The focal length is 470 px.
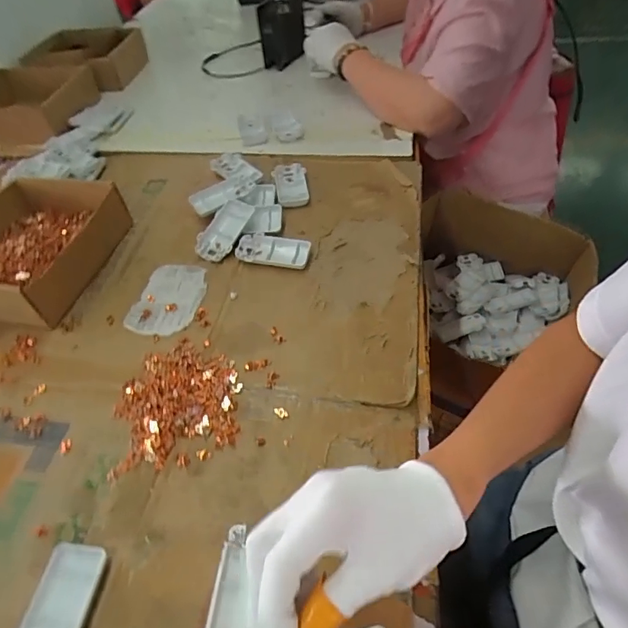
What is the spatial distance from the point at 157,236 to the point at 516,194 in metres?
0.692

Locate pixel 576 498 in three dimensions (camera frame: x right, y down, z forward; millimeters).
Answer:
(203, 143, 363)

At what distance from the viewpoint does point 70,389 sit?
503 mm

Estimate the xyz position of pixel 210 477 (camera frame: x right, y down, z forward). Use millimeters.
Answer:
(-96, 151, 433)

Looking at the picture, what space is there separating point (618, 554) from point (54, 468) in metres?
0.471

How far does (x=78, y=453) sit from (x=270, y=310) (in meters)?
0.248

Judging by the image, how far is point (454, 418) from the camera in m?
0.817

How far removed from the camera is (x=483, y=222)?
887 millimetres

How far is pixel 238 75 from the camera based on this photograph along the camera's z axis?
937mm

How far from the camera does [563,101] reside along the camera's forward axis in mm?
1254

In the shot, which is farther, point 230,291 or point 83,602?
point 230,291

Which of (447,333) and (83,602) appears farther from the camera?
(447,333)

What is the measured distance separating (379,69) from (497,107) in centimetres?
21.9

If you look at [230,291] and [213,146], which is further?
[213,146]

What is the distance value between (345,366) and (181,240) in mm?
302

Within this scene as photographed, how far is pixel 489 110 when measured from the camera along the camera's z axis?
32.07 inches

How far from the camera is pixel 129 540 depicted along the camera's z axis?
1.316ft

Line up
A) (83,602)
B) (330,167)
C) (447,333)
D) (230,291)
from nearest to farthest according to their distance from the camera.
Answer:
1. (83,602)
2. (230,291)
3. (330,167)
4. (447,333)

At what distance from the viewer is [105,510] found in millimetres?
419

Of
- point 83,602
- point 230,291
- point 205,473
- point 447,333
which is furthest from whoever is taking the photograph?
point 447,333

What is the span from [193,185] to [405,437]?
0.492 meters

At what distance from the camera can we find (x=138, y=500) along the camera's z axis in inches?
16.63

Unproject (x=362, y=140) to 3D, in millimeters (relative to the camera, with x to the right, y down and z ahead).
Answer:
(78, -279, 754)
